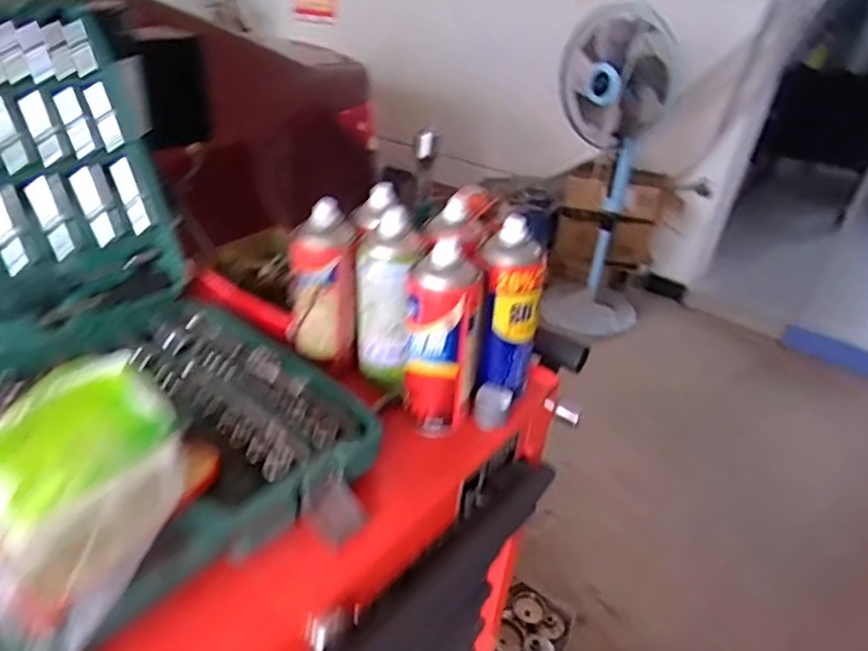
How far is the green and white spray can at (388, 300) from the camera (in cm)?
58.1
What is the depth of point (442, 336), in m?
0.503
